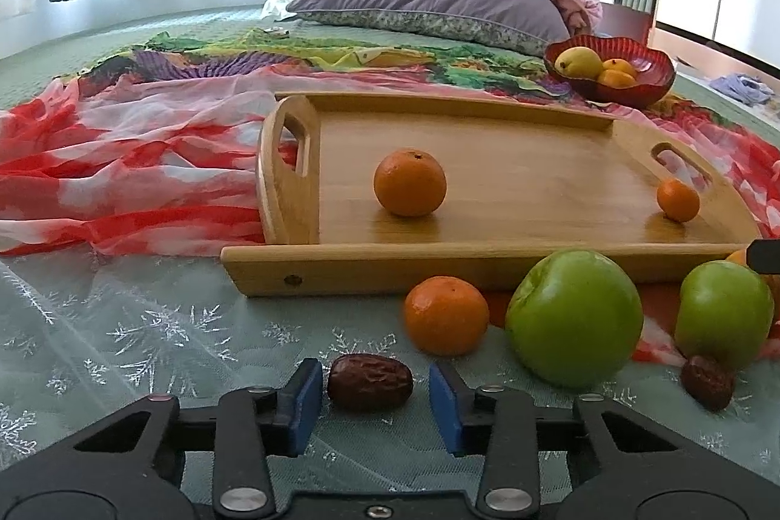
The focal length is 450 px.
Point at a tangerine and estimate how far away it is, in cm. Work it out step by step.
Location: (445, 315)
Endpoints: (402, 308), (488, 325)
Apparent size = √((488 - 402)² + (325 - 308)²) = 88 px
Real size ≈ 3.6 cm
Depth = focal length × real size / apparent size = 450 × 3.6 / 88 = 18.4 cm
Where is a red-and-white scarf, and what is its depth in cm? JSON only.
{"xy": [79, 169], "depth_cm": 27.8}
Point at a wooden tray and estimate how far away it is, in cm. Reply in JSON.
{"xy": [502, 253], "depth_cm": 20.6}
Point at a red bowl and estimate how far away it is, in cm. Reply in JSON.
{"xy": [611, 70], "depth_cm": 56.8}
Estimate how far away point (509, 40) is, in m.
0.872
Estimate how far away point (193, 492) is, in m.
0.122
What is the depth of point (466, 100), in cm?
40.7
